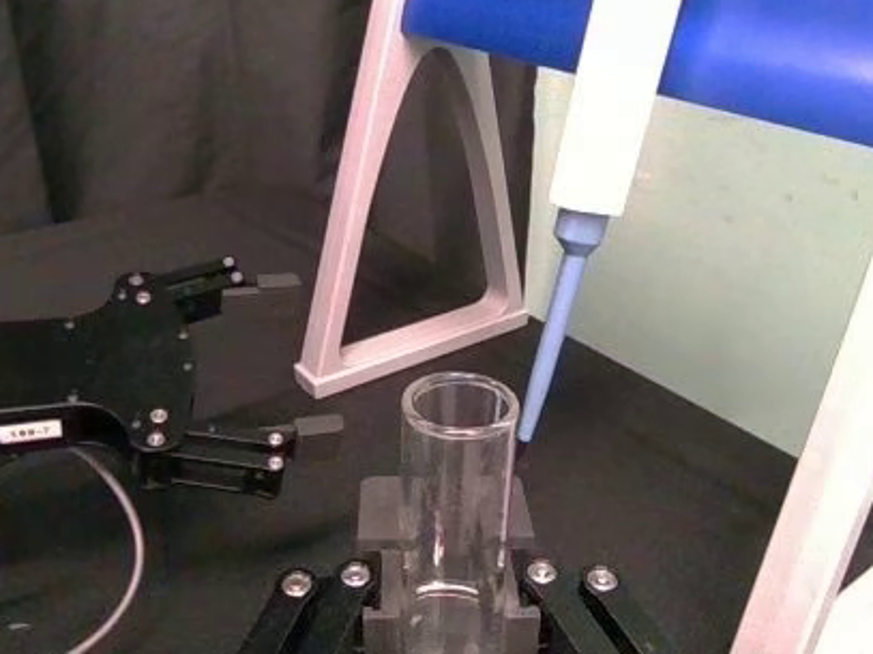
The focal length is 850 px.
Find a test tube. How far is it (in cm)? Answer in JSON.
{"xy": [455, 414], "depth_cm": 14.1}
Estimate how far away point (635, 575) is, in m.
0.379
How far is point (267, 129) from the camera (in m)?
0.792
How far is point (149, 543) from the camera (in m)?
0.390
